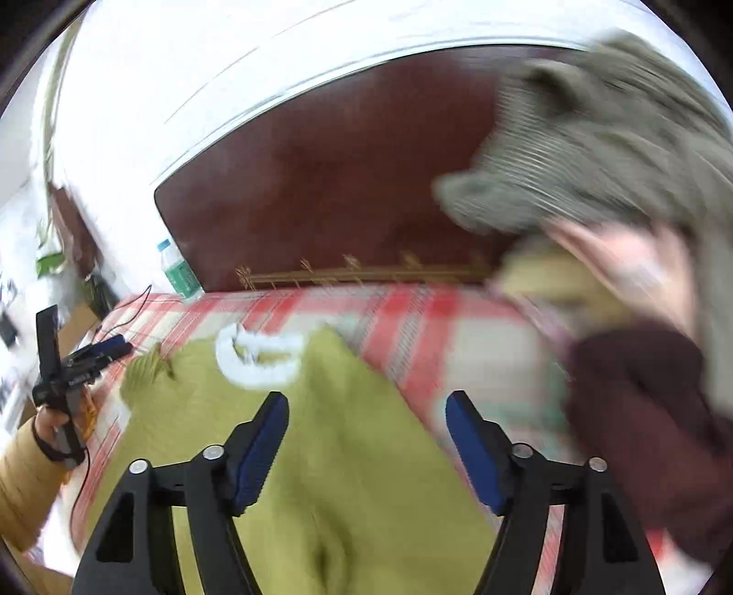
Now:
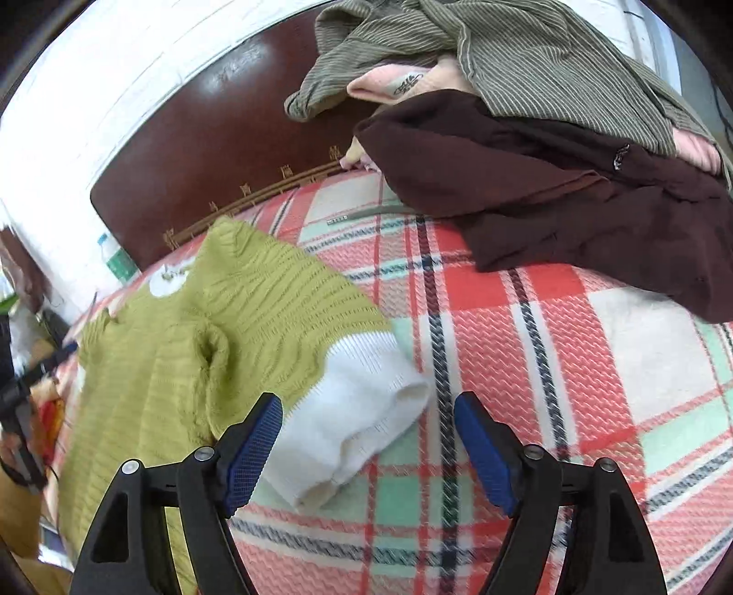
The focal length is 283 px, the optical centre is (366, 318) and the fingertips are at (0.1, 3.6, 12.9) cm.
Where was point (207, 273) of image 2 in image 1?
[309, 423]
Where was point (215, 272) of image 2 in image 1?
[320, 424]
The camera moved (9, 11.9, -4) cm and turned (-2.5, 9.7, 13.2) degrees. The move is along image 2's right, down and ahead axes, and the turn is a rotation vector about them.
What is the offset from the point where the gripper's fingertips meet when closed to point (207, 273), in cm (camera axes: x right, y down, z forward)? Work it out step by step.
In image 1: (309, 423)
Lens distortion: too large to triangulate
Depth by eye ≈ 22.0 cm
Right of the camera ≈ -14.2 cm
Down from the camera ≈ -4.0 cm
Offset = (right, down, depth) - fingertips = (-14.2, -4.0, 22.0) - (0.1, 3.6, 12.9) = (-14.3, -7.6, 9.1) cm
If I closed now, would that point be between the fingertips? no
